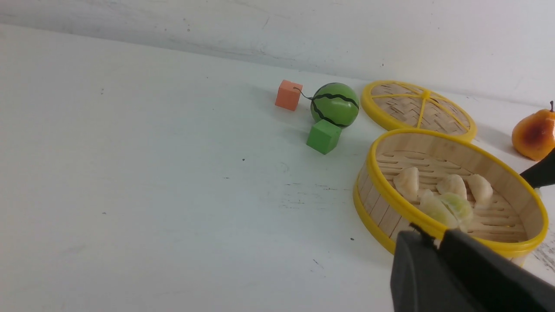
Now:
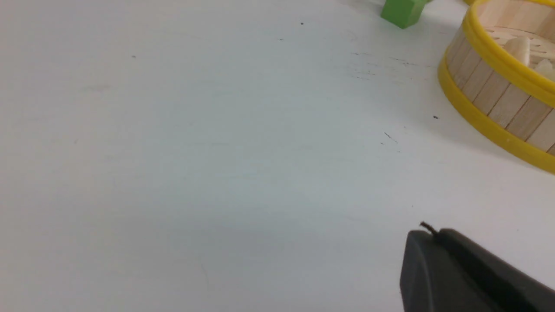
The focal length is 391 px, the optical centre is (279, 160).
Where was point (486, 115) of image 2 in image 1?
[388, 237]
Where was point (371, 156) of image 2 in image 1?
[303, 284]
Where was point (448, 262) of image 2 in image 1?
on the gripper
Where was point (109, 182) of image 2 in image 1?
out of view
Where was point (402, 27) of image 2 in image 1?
[324, 153]
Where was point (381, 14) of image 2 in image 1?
[307, 143]
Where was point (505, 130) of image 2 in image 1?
hidden
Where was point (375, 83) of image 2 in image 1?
[304, 211]
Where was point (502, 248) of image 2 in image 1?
out of view
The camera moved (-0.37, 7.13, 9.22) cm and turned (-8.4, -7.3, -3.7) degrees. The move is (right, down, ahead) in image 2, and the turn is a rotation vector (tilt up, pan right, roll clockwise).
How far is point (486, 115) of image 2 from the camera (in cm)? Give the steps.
In image 1: (388, 237)
Lens distortion: small
Corrected for the turn = (388, 237) rotated by (8.4, 7.3, 3.7) degrees = (438, 189)
Shift in y = 189 − 115 = 74 px
Pixels from centre = 189 − 160 = 29 px
Depth = (focal length × move down − pixels from centre × move ahead) ÷ shift = (391 × 7.13 − 29 × 9.22) ÷ 74 = (2787.83 − 267.38) ÷ 74 = 2520.45 ÷ 74 = 34.1 cm
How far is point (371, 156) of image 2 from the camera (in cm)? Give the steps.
In image 1: (303, 284)
Lens distortion: small
Corrected for the turn = (303, 284) rotated by (8.4, 7.3, 3.7) degrees = (346, 227)
Shift in y = 227 − 156 = 71 px
Pixels from centre = 227 − 160 = 67 px
Depth = (focal length × move down − pixels from centre × move ahead) ÷ shift = (391 × 7.13 − 67 × 9.22) ÷ 71 = (2787.83 − 617.74) ÷ 71 = 2170.09 ÷ 71 = 30.6 cm
